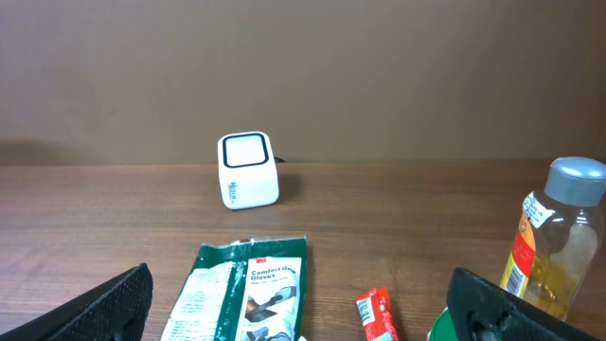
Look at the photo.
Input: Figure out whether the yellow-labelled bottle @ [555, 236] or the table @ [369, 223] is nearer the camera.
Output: the yellow-labelled bottle
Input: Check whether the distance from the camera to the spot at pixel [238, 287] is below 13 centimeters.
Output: no
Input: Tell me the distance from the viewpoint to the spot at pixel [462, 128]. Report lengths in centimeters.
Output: 58.0 centimeters
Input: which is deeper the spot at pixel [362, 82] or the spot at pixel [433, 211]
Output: the spot at pixel [362, 82]
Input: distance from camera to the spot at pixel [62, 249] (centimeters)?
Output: 41.7 centimeters
